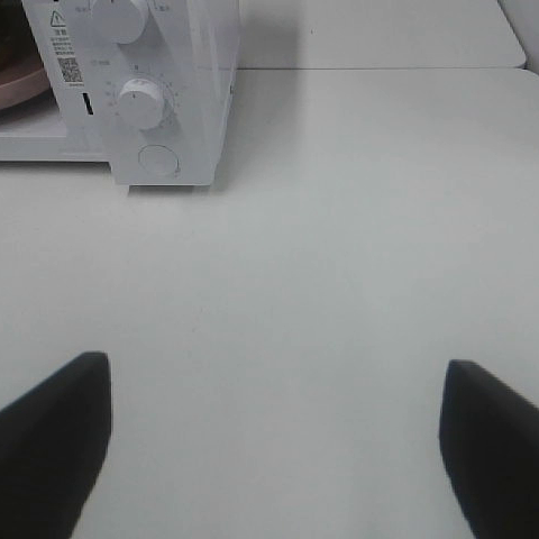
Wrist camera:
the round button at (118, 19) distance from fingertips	361 millimeters
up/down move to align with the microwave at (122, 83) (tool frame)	41 millimeters up
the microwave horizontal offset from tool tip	122 millimeters to the left
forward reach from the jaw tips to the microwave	370 millimeters
